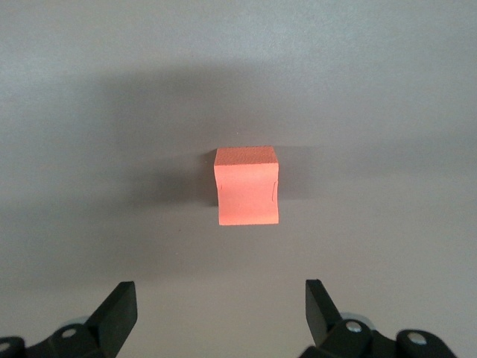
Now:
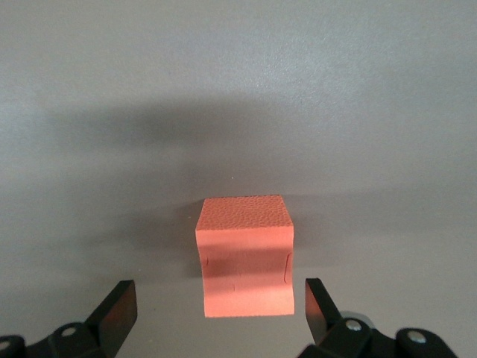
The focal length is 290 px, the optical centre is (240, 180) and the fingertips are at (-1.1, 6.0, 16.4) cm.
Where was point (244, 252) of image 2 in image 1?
[246, 180]
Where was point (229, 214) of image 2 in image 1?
[235, 157]
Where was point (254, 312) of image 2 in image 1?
[252, 222]
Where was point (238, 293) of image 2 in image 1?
[241, 208]
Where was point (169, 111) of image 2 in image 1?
[188, 77]
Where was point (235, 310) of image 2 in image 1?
[239, 220]
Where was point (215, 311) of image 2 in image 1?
[226, 221]
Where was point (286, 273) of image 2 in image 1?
[273, 194]
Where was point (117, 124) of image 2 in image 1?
[143, 87]
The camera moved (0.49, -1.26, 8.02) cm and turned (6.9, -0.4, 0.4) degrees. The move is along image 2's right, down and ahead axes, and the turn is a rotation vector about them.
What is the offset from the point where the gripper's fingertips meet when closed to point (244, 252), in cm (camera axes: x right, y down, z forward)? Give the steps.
Match in image 1: (246, 180)
Lens distortion: small
Corrected for the turn = (246, 180) rotated by (-6.9, 0.4, -0.4) degrees = (248, 215)
Parallax in y = 215 - 252 = -37 px
Pixels from centre = 215 - 180 = 35 px
Depth = (focal length · move down - pixels from centre · move ahead) / parallax = (290 · (-1.26) - 35 · 8.02) / (-37) = (-365.4 - 280.7) / (-37) = -646.1 / (-37) = 17.5 cm
Right of the camera = (x - centre x) · depth / focal length = (244 - 240) · 17.5 / 290 = 0.2 cm
Down from the camera = (y - centre y) · depth / focal length = (252 - 180) · 17.5 / 290 = 4.3 cm
Offset = (right, down, depth) - fingertips = (0.2, 4.3, 17.5) - (-1.1, 6.0, 16.4) = (1.3, -1.7, 1.1) cm
Between the fingers? maybe
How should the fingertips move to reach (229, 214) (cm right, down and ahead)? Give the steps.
Match in image 1: (235, 157)
Lens distortion: small
Corrected for the turn = (235, 157) rotated by (-6.9, 0.4, -0.4) degrees = (237, 192)
Parallax in y = 192 - 214 = -22 px
Pixels from centre = 192 - 180 = 12 px
Depth = (focal length · move down - pixels from centre · move ahead) / parallax = (290 · (-1.26) - 12 · 8.02) / (-22) = (-365.4 - 96.24) / (-22) = -461.64 / (-22) = 21.0 cm
Right of the camera = (x - centre x) · depth / focal length = (229 - 240) · 21.0 / 290 = -0.8 cm
Down from the camera = (y - centre y) · depth / focal length = (214 - 180) · 21.0 / 290 = 2.5 cm
Offset = (right, down, depth) - fingertips = (-0.8, 2.5, 21.0) - (-1.1, 6.0, 16.4) = (0.3, -3.5, 4.6) cm
Between the fingers? no
